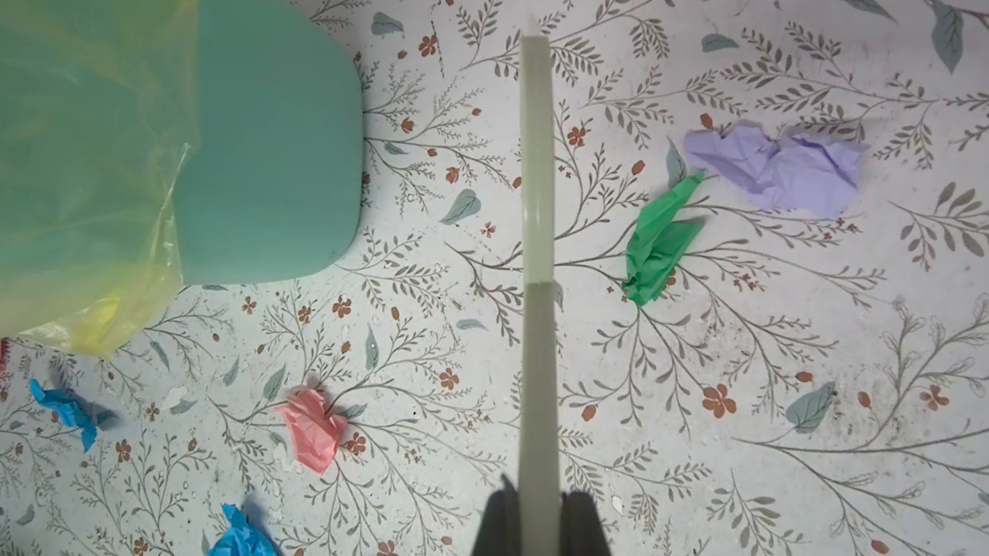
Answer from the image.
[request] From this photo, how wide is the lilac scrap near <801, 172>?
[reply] 0.04 m
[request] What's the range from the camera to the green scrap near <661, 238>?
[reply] 0.32 m
